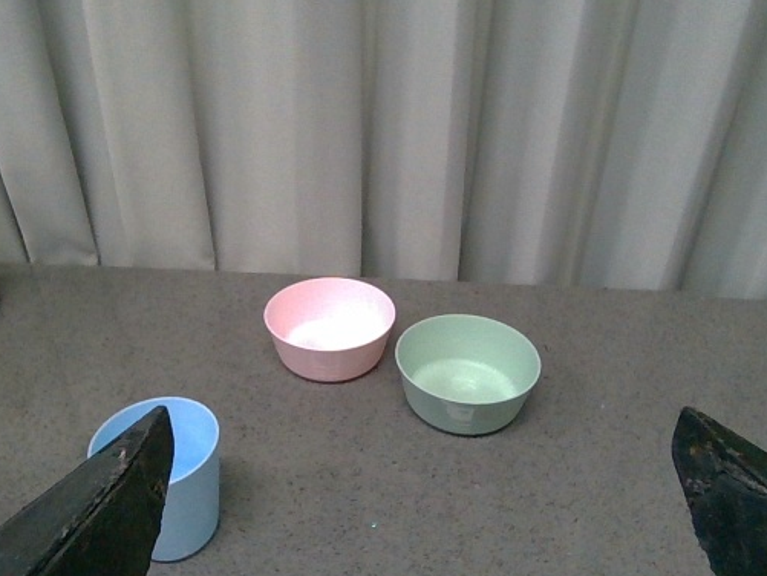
(1) Estimate the pale green round bowl located at x=470, y=369's real width, not how big it looks in the image. In mm, please.
Solution: 115mm
(2) Looking at the pink round bowl located at x=331, y=324, how wide is it, in mm?
Solution: 114mm
(3) From the camera, how far is the pale green round bowl located at x=470, y=369, in mm?
Solution: 552mm
